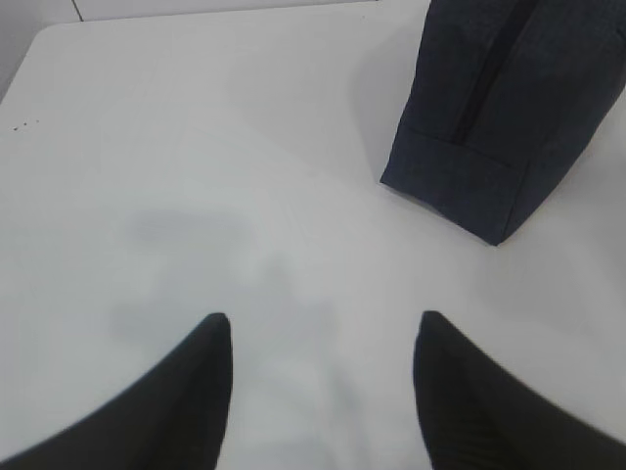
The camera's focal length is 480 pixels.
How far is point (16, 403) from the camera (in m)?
0.273
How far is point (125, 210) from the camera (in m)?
0.361
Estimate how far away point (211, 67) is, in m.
0.476
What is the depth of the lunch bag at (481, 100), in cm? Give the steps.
Real size ≈ 10.3 cm
Edge pixels: (413, 82), (594, 132)
Size in the image = sqrt((594 - 413)^2 + (132 - 82)^2) = 188 px
Distance = focal length * real size / size in the image = 480 * 10.3 / 188 = 26.3 cm
